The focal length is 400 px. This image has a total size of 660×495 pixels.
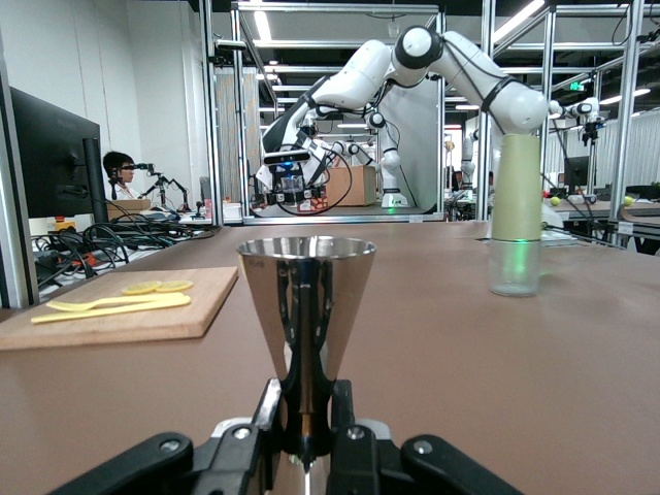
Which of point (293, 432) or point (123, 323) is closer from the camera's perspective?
point (293, 432)

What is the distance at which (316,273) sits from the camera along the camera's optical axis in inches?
4.30

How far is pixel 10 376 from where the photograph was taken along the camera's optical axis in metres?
0.363

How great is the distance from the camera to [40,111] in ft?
3.500

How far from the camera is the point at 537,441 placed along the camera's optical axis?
25.4cm

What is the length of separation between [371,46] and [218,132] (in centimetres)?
89.0

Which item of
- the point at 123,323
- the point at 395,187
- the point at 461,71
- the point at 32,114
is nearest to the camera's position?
the point at 123,323

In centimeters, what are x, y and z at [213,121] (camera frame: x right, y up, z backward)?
(-50.0, 54.7, -165.9)

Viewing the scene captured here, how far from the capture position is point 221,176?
1741 mm

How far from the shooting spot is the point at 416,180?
9.876 feet

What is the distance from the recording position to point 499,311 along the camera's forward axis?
0.520 meters

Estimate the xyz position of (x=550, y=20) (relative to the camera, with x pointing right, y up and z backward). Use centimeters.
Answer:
(120.8, 129.9, -221.1)

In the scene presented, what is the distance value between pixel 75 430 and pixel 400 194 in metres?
2.924

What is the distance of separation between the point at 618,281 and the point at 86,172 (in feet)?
4.736

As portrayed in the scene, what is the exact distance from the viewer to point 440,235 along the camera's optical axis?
4.339ft

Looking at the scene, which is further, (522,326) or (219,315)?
(219,315)

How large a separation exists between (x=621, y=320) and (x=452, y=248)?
1.958ft

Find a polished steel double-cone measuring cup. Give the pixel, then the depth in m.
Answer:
(306, 320), 0.113 m
